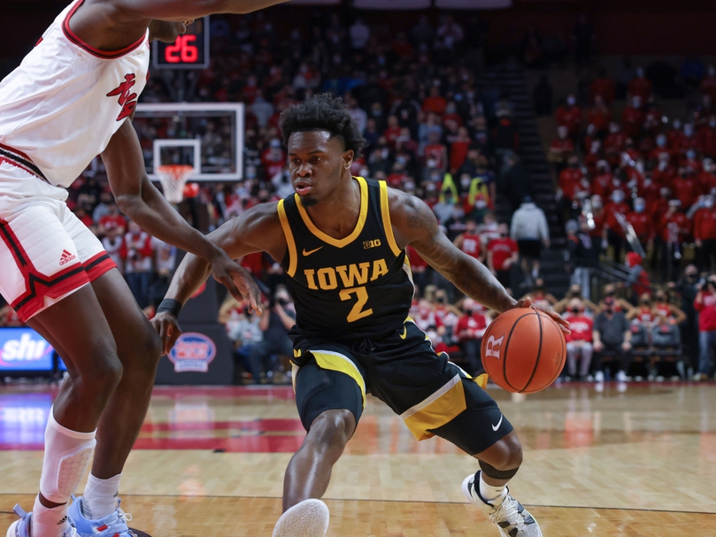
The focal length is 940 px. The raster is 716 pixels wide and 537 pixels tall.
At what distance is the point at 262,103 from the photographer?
2019 cm

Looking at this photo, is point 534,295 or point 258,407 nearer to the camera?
point 258,407

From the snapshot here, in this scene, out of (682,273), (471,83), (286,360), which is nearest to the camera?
(286,360)

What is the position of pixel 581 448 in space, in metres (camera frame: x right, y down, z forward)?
(1.73, 1.40, 7.37)

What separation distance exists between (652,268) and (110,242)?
9473 millimetres

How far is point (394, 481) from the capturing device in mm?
5853

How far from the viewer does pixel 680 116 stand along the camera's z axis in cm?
2213

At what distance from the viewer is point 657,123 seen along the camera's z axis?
20.8 metres

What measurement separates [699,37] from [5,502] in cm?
2268

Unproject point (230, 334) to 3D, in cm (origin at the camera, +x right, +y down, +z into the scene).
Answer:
(-188, 98, 1381)

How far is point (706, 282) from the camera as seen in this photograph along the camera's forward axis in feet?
49.0

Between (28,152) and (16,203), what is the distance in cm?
20

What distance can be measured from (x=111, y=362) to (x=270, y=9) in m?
21.6

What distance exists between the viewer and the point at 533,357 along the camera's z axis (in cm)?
415

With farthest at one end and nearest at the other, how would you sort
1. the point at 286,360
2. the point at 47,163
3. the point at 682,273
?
the point at 682,273
the point at 286,360
the point at 47,163

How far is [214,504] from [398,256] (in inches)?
75.1

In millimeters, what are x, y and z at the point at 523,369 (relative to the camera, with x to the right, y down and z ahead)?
(725, 443, 4165)

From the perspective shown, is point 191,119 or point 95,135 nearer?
point 95,135

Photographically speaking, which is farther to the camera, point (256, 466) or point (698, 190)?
point (698, 190)

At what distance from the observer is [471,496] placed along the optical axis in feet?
13.9

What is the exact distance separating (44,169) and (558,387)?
1114 cm

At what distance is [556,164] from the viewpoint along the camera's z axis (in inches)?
829

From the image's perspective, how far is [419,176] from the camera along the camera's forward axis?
59.7 feet
